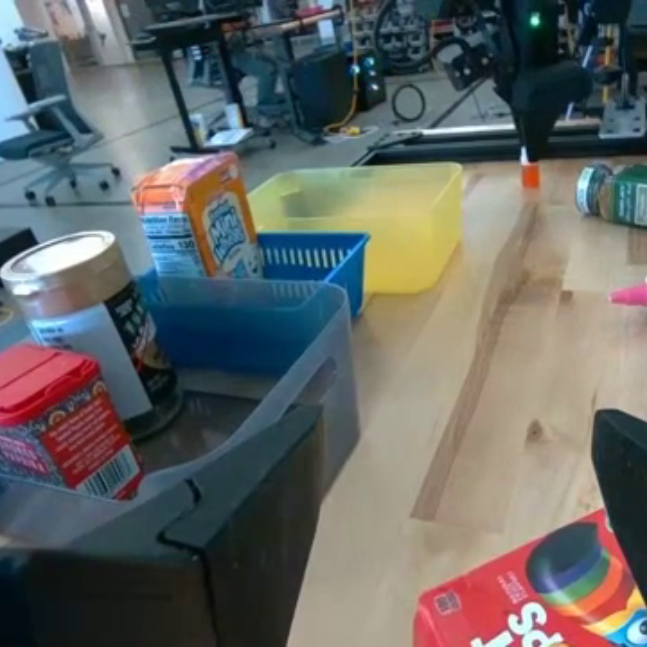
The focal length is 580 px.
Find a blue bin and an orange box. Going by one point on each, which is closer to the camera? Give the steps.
Blue bin: at (304, 254), depth ≈ 44.3 cm
Orange box: at (189, 196), depth ≈ 37.0 cm
Depths: 37.0 < 44.3
Closer: orange box
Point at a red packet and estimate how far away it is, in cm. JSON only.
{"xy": [552, 595], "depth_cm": 19.0}
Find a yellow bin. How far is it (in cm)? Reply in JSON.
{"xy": [297, 198], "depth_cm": 51.7}
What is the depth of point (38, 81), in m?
3.355
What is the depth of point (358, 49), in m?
3.444
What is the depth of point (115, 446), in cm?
29.7
